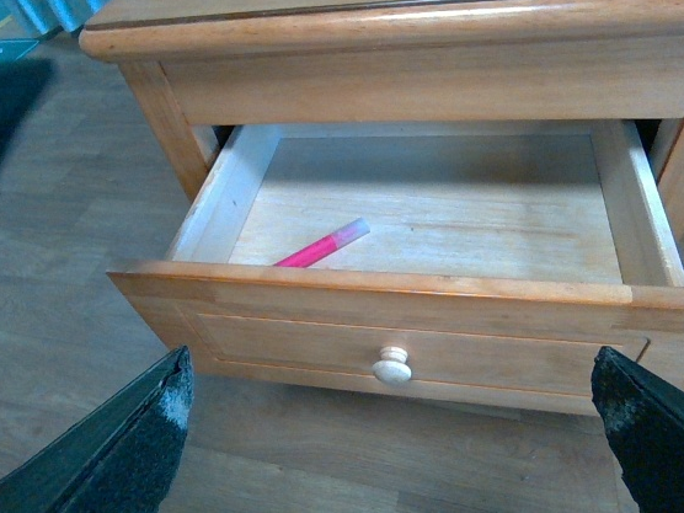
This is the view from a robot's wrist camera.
In this photo, of the drawer at (415, 297) and point (201, 443), the more distant one is point (201, 443).
In this photo, of point (449, 43) and the pink marker at (320, 245), the more distant one is the pink marker at (320, 245).
In this photo, of point (331, 7) and point (186, 156), the more distant one is point (186, 156).
In this photo, of point (554, 486) and point (602, 225), the more distant one is point (554, 486).
The pink marker at (320, 245) and point (395, 448) sit about 32 cm from each other.
Looking through the camera, point (395, 448) is about 62 cm away.
Point (449, 43) and the drawer at (415, 297) sit about 16 cm from each other.
